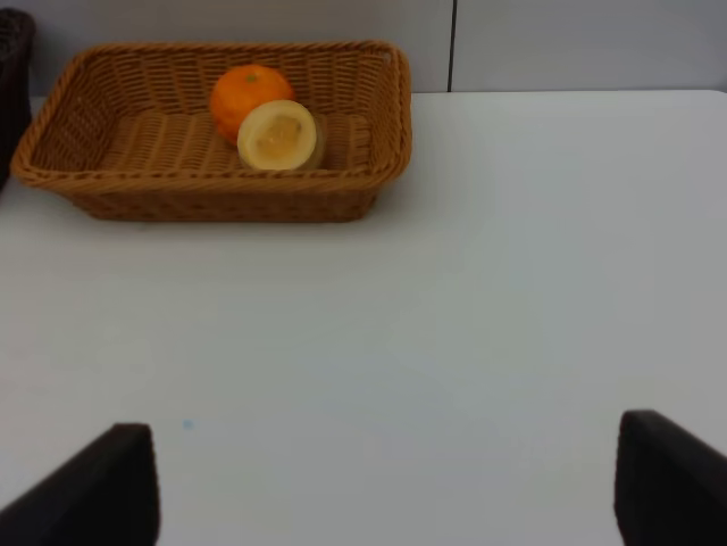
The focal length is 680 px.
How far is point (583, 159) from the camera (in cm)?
57.5
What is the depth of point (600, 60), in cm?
62.4
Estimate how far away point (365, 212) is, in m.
0.524
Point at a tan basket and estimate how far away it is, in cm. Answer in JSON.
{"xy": [216, 188], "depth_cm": 47.2}
